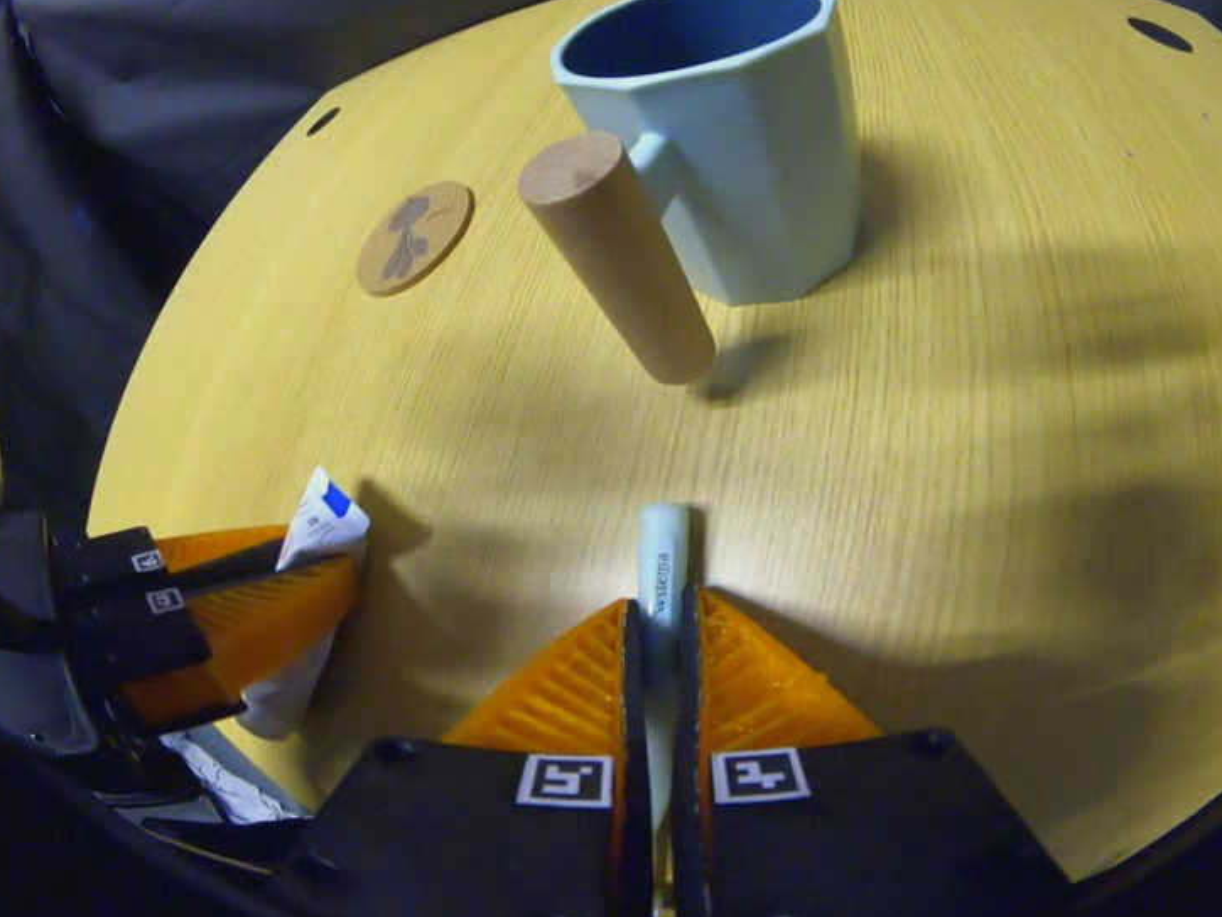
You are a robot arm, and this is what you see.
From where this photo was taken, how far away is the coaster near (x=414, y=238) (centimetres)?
26.7 centimetres
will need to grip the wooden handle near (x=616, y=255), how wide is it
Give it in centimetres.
2.0 centimetres
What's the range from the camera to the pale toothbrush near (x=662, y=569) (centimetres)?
13.9 centimetres
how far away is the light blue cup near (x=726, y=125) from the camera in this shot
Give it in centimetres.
10.7 centimetres
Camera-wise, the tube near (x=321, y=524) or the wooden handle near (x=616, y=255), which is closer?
the wooden handle
